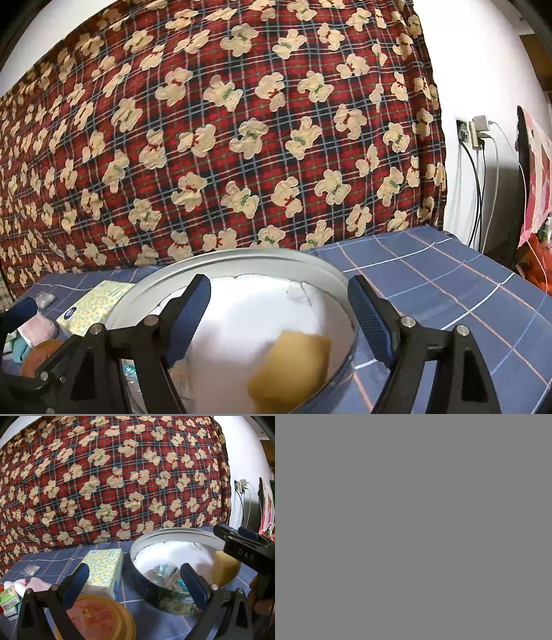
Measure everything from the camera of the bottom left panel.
* **depth of the tissue pack at (103,568):** 19 cm.
* **depth of the spot at (82,467):** 30 cm.
* **depth of the round tin at (173,534):** 36 cm.
* **depth of the spot at (143,474):** 37 cm.
